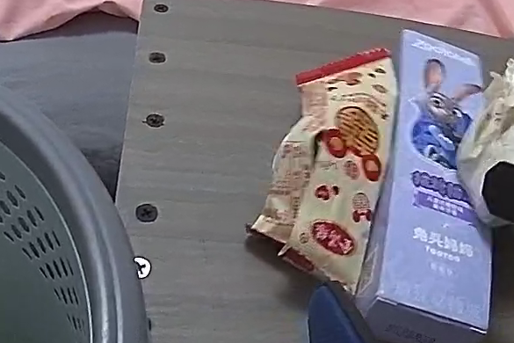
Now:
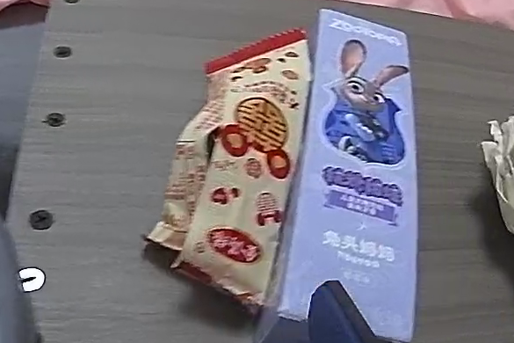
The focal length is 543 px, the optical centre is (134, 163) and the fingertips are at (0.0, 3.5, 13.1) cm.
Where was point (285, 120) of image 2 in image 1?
[377, 128]
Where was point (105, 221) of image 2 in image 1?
[207, 214]
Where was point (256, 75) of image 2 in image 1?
[350, 87]
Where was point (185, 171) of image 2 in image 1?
[291, 169]
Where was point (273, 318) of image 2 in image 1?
[370, 303]
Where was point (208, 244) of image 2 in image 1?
[311, 235]
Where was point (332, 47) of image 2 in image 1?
[415, 64]
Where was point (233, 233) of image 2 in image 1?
[333, 227]
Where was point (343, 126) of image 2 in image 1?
[428, 135]
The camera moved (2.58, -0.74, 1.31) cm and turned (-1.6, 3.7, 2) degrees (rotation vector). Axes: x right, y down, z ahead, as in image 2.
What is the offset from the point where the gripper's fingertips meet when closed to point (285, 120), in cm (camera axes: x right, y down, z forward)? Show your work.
In image 1: (377, 128)
Lens distortion: too large to triangulate
Estimated depth ≈ 19.0 cm
Right of the camera ≈ 5.5 cm
Down from the camera ≈ -1.6 cm
Offset = (right, down, depth) - fingertips = (5.5, -1.6, 19.0) - (0.0, 3.5, 13.1) = (5.5, -5.1, 5.9) cm
Between the fingers? no
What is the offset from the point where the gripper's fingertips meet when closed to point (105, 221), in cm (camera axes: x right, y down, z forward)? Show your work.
In image 1: (207, 214)
Lens distortion: small
Without the rotation = (207, 214) rotated by (1.6, -3.7, -2) degrees = (173, 197)
Disparity in x = 173 - 105 = 68 px
Pixels from centre = 173 - 134 = 39 px
Depth = (focal length · move right - pixels from centre · move ahead) / disparity = (543 · 2.58 - 39 · 1.31) / 68 = (1400.94 - 51.09) / 68 = 1349.85 / 68 = 19.9 cm
Right of the camera = (x - centre x) · depth / focal length = (105 - 134) · 19.9 / 543 = -1.1 cm
Down from the camera = (y - centre y) · depth / focal length = (221 - 163) · 19.9 / 543 = 2.1 cm
Offset = (right, down, depth) - fingertips = (-1.1, 2.1, 19.9) - (0.0, 3.5, 13.1) = (-1.1, -1.4, 6.8) cm
Between the fingers? no
